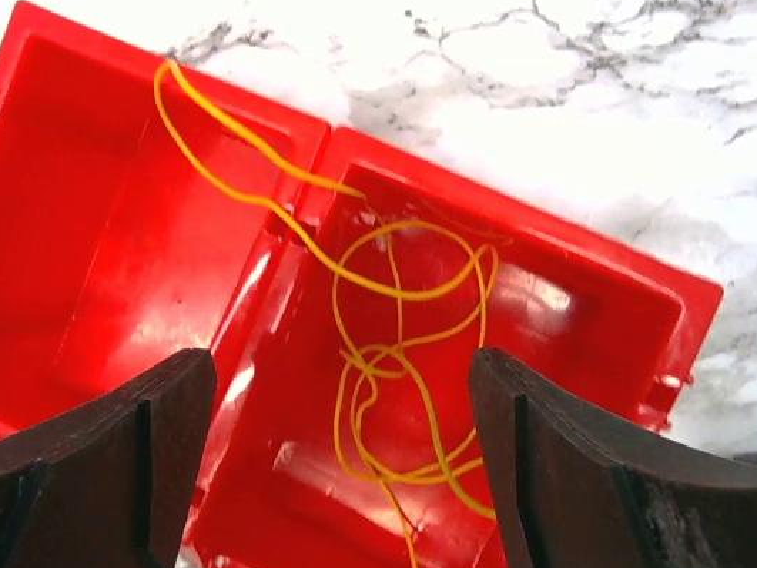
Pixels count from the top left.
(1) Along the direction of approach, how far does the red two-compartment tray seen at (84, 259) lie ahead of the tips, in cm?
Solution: About 9.8 centimeters.
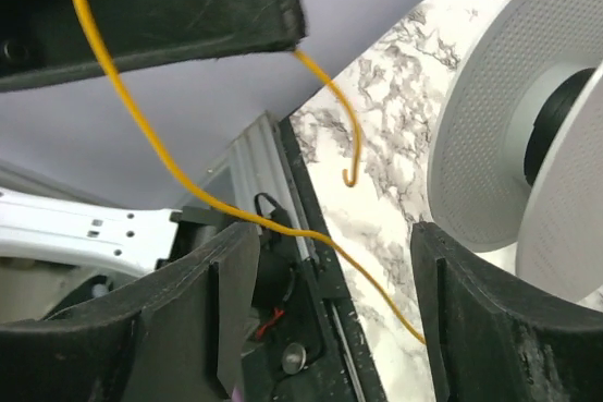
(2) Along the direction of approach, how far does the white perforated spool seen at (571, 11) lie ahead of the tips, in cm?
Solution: About 14.0 centimeters.
